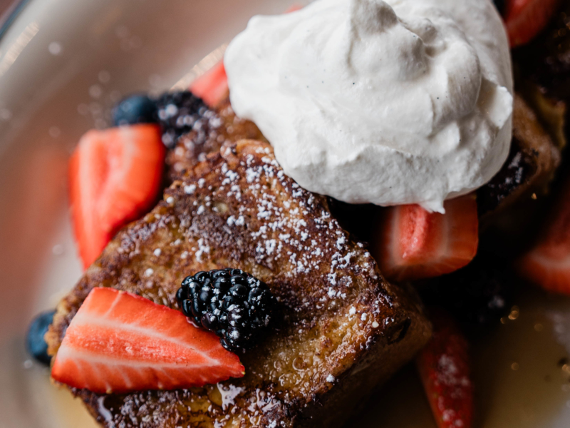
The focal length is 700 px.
- What margin of depth does the spot at [548, 267] have over the spot at [415, 65]? Say it as you would aloud.
- five centimetres
- What margin of depth does the spot at [534, 58] have over the blackberry at [227, 304]? Say it as you would aloud.
- five centimetres
- Estimate the distance that separates the blackberry at [227, 304] and the red fruit at [138, 348]. Say it as you would aloud.
- two centimetres
- Which one's further back, the red fruit at [138, 348] or the spot at [548, 60]?
- the spot at [548, 60]
- I'm wondering how far the spot at [548, 60] is from the spot at [548, 267]. Say it as you would aloud.
- six centimetres
- From the spot at [415, 65], how far is the spot at [534, 58]? Say it as you would aloud.
- six centimetres
